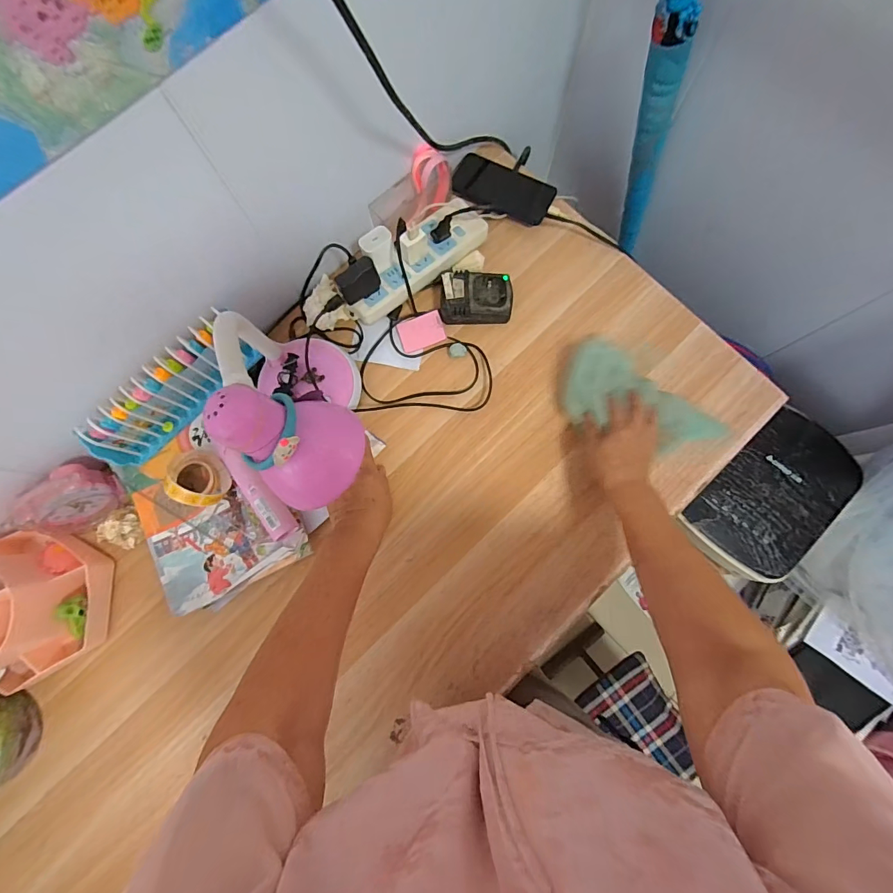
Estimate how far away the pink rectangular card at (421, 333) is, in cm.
61.3
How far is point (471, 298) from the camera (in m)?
0.58
